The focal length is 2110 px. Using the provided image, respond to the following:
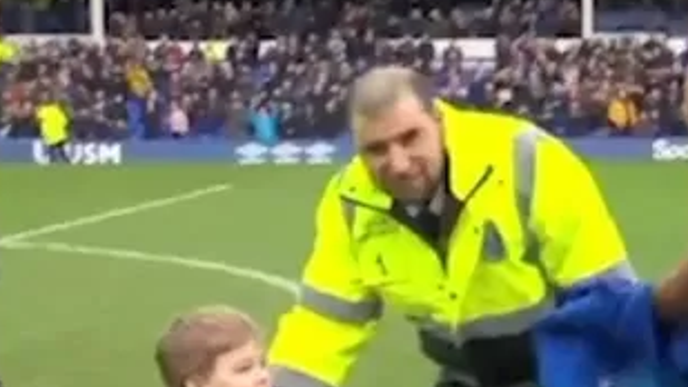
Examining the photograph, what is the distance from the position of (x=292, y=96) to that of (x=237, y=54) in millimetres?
2942

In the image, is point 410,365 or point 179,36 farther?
point 179,36

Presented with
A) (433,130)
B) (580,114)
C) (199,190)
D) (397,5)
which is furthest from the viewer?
(397,5)

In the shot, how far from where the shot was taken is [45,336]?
13.7m

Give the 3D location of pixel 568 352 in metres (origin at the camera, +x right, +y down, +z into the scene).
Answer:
(0.44, 0.31, 4.16)

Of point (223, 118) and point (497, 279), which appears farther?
point (223, 118)

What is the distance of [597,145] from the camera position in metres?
35.9

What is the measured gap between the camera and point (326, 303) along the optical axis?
5452 millimetres

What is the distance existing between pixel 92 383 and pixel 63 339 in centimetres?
181

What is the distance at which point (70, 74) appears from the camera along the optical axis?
38.0 metres

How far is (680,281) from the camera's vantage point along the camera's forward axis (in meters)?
3.91

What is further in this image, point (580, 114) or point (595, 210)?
point (580, 114)

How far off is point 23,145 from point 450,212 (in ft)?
105

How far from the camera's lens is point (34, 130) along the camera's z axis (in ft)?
122

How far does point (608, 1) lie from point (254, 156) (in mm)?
11866

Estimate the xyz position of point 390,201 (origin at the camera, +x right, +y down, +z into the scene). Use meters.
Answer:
(0.12, 0.02, 5.34)

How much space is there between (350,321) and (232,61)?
34.3 meters

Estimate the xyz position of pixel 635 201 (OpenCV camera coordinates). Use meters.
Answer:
(3.26, 0.09, 23.60)

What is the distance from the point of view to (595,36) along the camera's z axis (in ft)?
139

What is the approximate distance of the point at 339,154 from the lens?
3547 centimetres

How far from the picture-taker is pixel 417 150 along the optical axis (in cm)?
513

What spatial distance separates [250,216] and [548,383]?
18045 mm

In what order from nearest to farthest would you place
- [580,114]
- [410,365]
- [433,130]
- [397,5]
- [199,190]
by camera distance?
[433,130]
[410,365]
[199,190]
[580,114]
[397,5]
